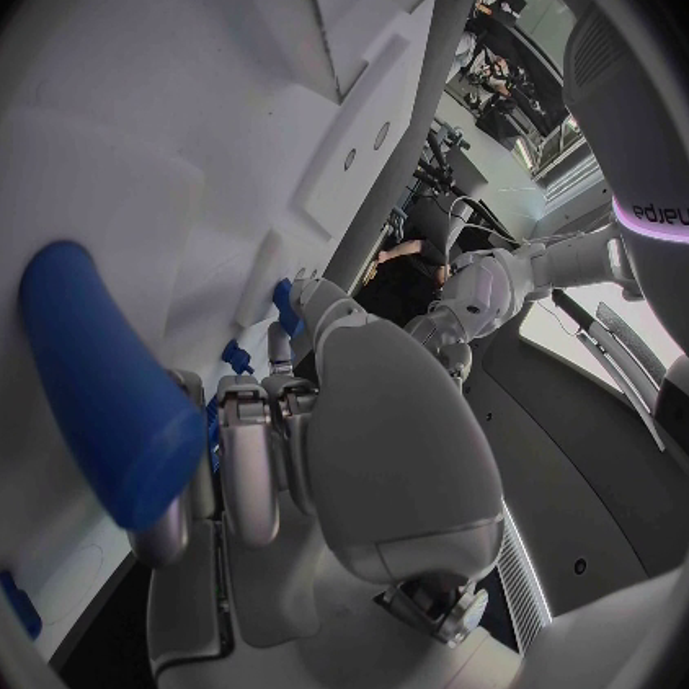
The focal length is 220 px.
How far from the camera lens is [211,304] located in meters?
0.094

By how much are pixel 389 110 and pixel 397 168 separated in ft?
0.873

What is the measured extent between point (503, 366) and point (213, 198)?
9.029 ft

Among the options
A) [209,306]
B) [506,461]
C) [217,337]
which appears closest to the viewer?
[209,306]

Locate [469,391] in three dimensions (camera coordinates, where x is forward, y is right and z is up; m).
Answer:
(2.557, 1.603, -0.465)

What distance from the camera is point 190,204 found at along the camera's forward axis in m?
0.044

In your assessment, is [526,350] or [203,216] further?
[526,350]

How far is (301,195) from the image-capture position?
0.374ft

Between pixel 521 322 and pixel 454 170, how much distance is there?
168.8 centimetres

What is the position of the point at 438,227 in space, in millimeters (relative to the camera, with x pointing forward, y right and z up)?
(1371, 648, 642)

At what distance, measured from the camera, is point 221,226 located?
2.87 inches

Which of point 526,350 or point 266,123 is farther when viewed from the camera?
point 526,350

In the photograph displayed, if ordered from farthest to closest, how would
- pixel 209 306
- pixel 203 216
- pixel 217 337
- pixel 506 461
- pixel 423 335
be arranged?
pixel 506 461 → pixel 423 335 → pixel 217 337 → pixel 209 306 → pixel 203 216

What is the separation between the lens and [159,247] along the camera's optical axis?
41mm

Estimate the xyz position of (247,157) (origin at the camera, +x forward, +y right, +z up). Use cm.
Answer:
(6.5, -3.4, 5.5)

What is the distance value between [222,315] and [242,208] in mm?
52

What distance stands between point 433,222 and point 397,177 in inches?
46.17

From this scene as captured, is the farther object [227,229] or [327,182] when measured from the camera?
[327,182]

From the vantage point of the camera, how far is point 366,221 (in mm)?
384

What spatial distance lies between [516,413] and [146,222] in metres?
2.403

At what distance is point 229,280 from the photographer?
9.9 cm

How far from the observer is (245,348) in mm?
168

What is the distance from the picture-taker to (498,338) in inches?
93.01
